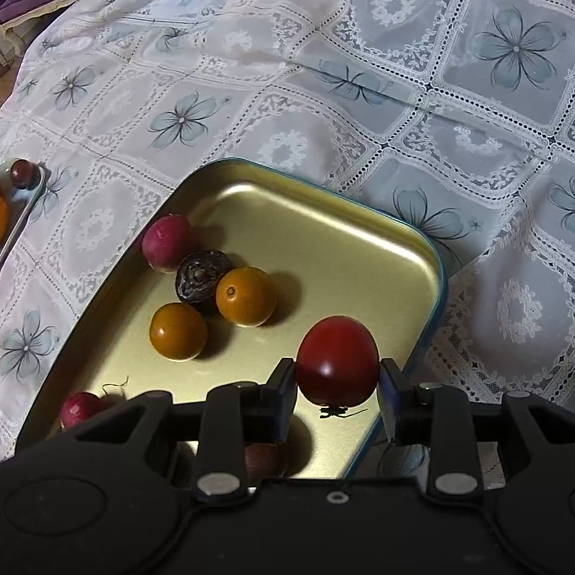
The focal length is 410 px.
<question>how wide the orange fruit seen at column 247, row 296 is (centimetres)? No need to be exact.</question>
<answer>4cm.</answer>
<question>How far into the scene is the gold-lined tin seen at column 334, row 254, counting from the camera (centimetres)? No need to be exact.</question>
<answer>26cm.</answer>
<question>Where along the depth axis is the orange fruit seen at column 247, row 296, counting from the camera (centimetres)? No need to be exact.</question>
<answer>23cm.</answer>
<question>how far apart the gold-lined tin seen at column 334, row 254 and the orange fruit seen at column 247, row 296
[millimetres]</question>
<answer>65mm.</answer>
